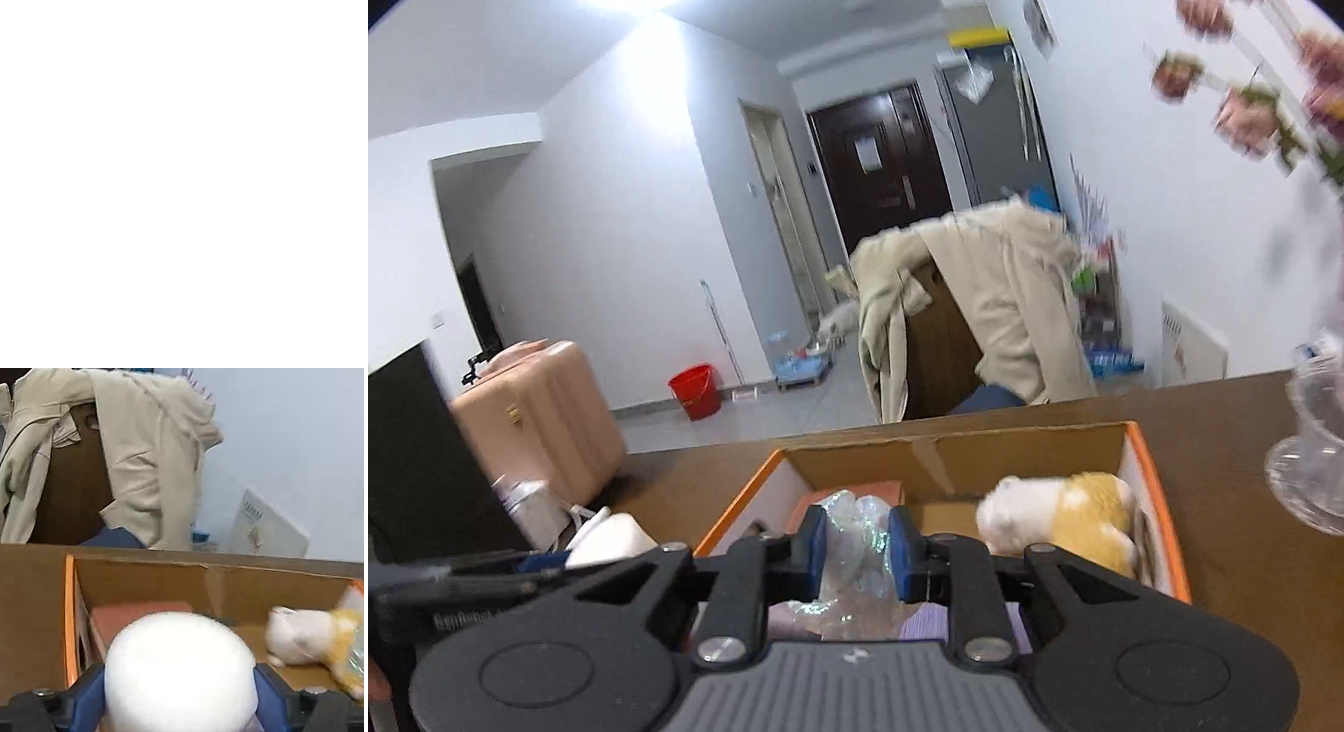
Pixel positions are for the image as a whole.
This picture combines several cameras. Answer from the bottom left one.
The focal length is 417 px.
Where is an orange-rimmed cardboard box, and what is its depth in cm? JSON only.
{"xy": [70, 623], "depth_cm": 28.8}
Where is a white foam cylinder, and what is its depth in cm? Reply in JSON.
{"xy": [177, 692], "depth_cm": 12.4}
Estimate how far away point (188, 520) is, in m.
1.089
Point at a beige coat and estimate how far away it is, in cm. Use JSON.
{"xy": [121, 448], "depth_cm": 98.8}
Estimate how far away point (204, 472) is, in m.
1.932
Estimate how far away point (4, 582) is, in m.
0.426
